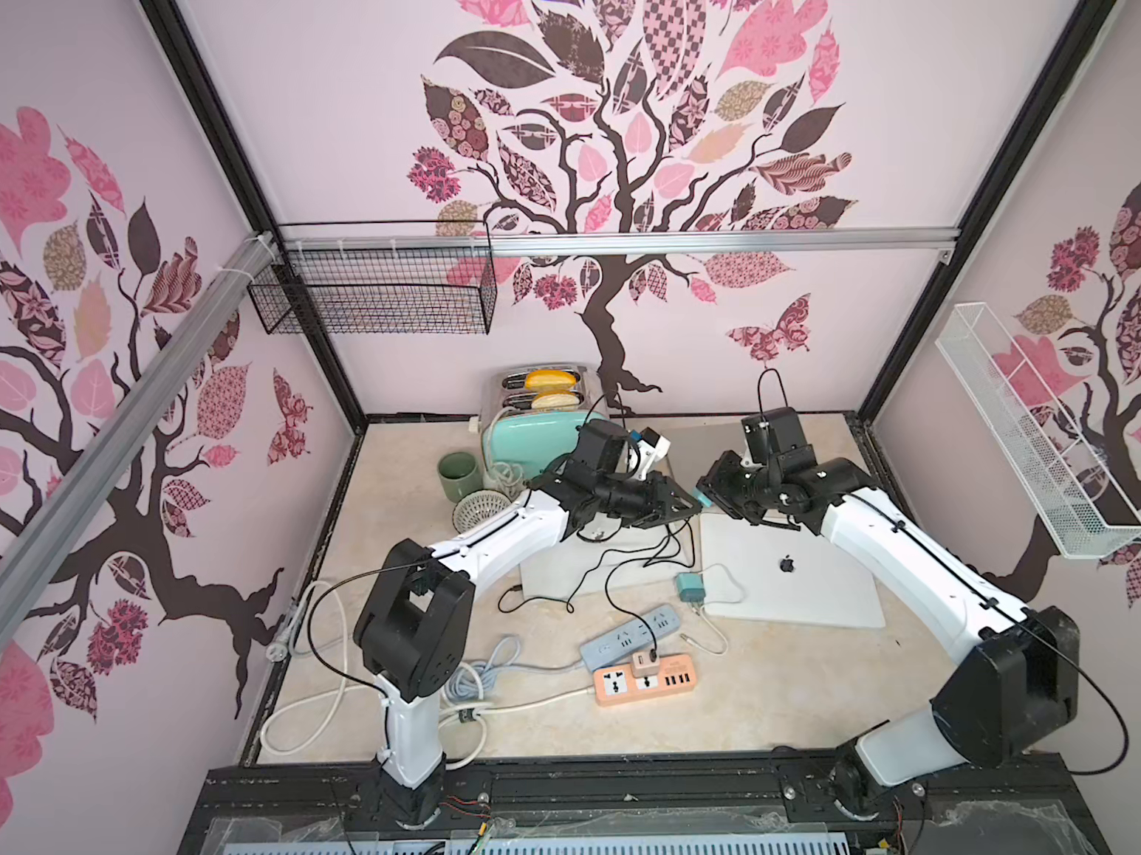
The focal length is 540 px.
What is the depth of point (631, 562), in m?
0.979
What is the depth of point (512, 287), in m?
1.034
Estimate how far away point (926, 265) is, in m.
1.008
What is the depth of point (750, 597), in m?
0.933
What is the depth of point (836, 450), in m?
1.188
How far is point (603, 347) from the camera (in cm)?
115.3
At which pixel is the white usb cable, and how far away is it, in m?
(700, 605), 0.930 m
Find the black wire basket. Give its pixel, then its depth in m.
(436, 273), 0.952 m
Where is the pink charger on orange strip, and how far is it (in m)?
(642, 666), 0.806 m
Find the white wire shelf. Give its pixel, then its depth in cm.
(1002, 397), 87.3 cm
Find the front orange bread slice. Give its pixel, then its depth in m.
(546, 400), 1.000 m
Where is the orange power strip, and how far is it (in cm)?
(676, 675), 83.8 cm
